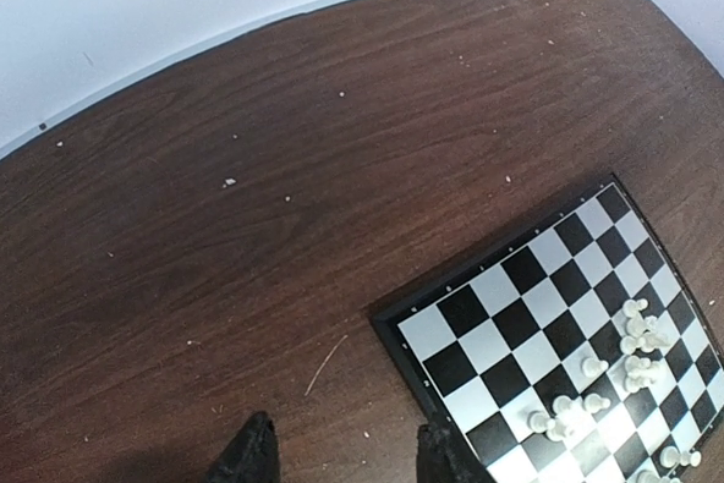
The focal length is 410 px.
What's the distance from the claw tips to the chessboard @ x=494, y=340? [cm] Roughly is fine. 23
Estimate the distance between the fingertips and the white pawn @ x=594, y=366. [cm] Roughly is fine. 27
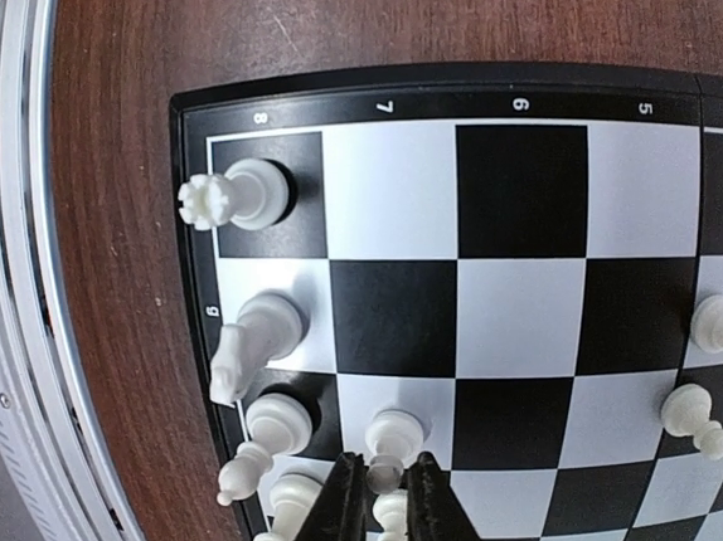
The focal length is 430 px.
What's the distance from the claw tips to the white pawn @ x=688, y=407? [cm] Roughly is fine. 8
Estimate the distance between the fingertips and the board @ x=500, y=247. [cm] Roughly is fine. 6
